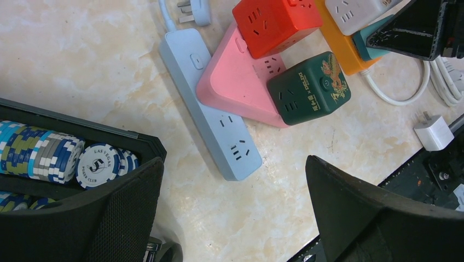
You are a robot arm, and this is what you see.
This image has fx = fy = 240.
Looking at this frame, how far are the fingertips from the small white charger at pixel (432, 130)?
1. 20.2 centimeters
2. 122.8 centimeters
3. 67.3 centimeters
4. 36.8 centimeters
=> 4
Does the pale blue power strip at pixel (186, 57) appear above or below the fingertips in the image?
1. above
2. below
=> 1
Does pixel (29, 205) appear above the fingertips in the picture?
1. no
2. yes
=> 1
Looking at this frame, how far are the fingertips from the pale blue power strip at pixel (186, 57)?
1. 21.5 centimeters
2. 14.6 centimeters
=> 2
